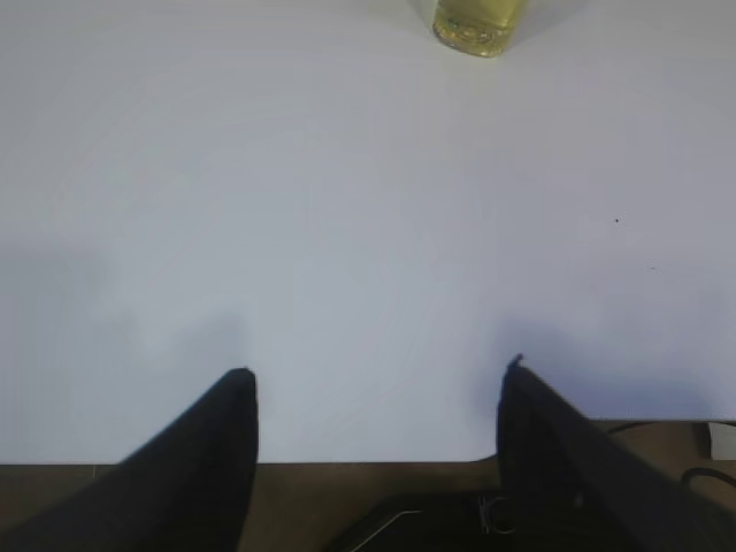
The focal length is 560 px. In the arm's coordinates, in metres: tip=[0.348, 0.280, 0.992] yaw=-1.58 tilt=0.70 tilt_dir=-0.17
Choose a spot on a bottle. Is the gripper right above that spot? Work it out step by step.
Bottle: at (476, 28)
Spot straight below the gripper: (319, 431)
Offset right in the picture ≈ 0.103 m
Offset up in the picture ≈ 0.286 m
Picture right, in the arm's axes = (cos(yaw), sin(yaw)) = (cos(-1.58), sin(-1.58)) = (-0.009, -1.000)
Picture up, in the arm's axes = (-sin(yaw), cos(yaw)) = (1.000, -0.009)
Move = offset right · picture right + offset up · picture up = 0.103 · (-0.009, -1.000) + 0.286 · (1.000, -0.009) = (0.285, -0.106) m
Goal = tip + move = (0.348, 0.280) + (0.285, -0.106) = (0.633, 0.174) m
Length of the move = √(0.285² + (-0.106)²) = 0.304 m
Lined up (within 0.02 m)? 0.304 ≥ 0.02, so no
